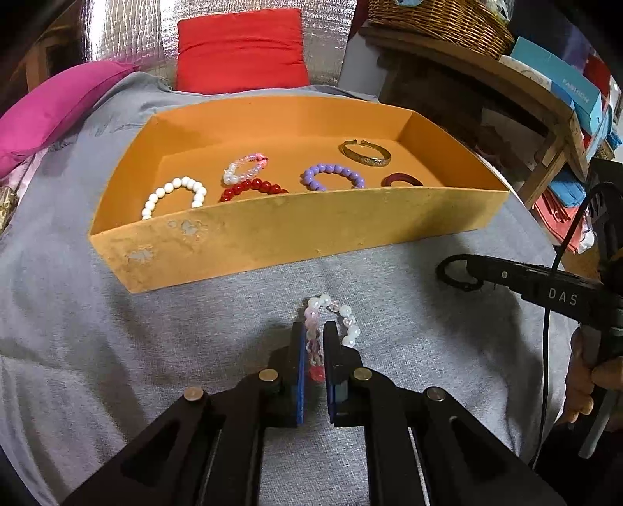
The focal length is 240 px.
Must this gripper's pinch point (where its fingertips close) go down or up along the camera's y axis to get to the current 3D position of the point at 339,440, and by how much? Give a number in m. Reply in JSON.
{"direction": "down", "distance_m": 0.061}

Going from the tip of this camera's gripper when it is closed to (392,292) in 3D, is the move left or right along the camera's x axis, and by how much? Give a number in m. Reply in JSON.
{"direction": "right", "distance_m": 0.058}

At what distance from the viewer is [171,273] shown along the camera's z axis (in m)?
0.134

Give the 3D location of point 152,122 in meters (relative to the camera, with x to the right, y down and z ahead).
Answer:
(-0.175, -0.160, 0.184)

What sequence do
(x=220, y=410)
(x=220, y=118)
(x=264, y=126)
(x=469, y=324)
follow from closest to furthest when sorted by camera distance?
(x=220, y=410) < (x=469, y=324) < (x=220, y=118) < (x=264, y=126)

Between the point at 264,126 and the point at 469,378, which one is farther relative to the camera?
the point at 264,126

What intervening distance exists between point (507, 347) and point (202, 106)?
0.394m

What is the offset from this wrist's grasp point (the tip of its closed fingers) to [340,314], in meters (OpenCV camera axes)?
(0.019, -0.005, 0.018)

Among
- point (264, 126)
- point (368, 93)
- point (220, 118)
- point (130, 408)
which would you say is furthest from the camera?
point (368, 93)

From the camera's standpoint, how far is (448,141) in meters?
0.250

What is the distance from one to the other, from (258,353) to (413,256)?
0.142 meters

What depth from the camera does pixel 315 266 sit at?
0.169m

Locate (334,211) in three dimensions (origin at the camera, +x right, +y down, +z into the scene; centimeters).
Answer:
(1.4, -3.2, 13.7)

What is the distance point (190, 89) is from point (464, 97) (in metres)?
0.916

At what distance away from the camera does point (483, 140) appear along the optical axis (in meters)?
0.576

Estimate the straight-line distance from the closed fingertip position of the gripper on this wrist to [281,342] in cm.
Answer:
2.1

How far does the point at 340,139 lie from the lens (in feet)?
0.957

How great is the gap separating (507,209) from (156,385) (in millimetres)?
485

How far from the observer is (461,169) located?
0.797 feet

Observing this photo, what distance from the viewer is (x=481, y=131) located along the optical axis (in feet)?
1.862

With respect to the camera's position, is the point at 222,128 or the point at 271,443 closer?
the point at 271,443

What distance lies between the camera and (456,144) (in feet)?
0.782

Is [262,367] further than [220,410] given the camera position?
Yes

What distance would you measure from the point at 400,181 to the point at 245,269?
0.197m

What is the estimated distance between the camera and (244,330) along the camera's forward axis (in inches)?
5.42

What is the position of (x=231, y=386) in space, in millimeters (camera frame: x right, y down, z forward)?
(-45, 67, 117)

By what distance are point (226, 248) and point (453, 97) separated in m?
1.002
